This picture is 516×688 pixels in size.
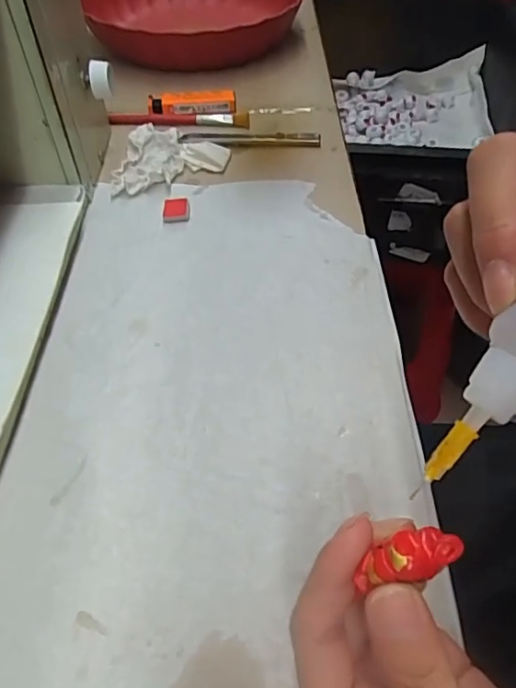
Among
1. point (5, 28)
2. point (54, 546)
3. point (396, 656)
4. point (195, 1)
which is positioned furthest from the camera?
point (195, 1)

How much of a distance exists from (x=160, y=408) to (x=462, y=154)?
0.468 m

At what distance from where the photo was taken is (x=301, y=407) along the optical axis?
0.284 metres

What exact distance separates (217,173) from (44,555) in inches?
12.33

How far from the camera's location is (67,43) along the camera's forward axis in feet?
1.230

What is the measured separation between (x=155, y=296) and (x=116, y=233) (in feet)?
0.255

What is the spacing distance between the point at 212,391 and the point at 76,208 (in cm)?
17.8

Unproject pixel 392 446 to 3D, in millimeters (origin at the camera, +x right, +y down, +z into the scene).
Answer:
(68, 52, 268)

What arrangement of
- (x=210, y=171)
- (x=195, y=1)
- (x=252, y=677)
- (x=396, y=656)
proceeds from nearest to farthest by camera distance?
(x=396, y=656) → (x=252, y=677) → (x=210, y=171) → (x=195, y=1)

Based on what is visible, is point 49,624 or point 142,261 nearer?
point 49,624

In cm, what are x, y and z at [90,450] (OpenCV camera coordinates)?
(-8.6, 5.4, 27.2)

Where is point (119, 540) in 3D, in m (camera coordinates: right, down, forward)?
(-0.063, 0.090, 0.243)

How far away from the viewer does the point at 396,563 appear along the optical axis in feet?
0.482

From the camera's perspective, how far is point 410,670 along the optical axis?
0.144 metres

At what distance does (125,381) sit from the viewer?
30.1 centimetres

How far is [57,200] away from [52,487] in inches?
8.41

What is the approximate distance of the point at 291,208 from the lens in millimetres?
396

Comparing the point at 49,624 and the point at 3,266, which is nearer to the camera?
the point at 49,624

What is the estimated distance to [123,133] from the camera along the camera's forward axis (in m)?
0.472

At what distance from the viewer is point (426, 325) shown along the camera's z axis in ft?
3.252

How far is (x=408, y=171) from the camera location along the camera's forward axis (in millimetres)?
590

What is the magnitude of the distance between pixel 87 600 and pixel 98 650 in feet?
0.067

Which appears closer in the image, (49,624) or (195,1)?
(49,624)
